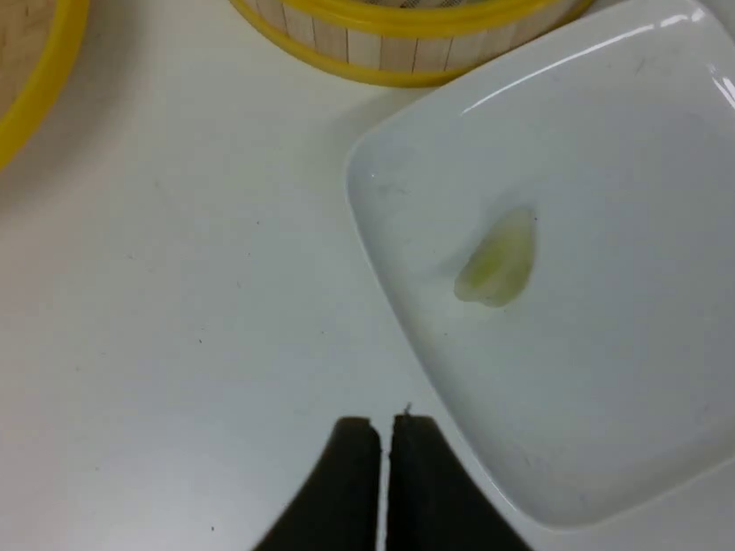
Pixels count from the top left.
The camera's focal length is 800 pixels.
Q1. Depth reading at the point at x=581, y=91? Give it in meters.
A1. 0.450 m

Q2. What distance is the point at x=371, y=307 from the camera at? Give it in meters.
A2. 0.424 m

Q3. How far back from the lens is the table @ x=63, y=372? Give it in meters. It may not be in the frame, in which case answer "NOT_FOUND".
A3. 0.414 m

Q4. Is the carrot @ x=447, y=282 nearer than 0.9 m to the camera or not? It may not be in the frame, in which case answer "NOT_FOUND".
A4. NOT_FOUND

